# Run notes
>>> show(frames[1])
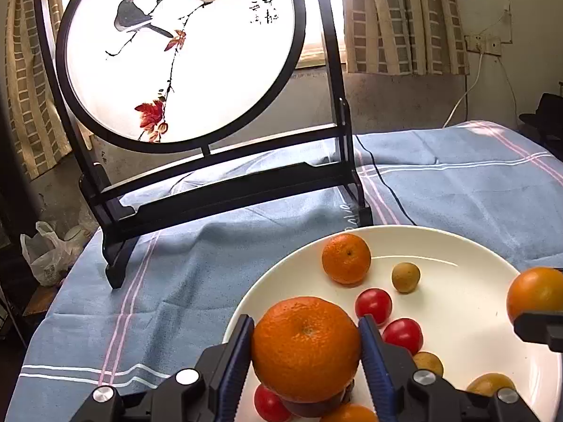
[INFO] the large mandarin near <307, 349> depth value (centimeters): 10
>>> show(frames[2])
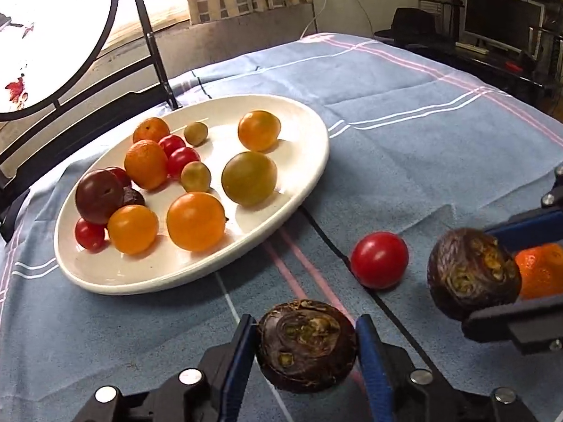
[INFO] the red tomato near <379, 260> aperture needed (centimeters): 3
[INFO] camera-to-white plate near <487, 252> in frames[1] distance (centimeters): 23
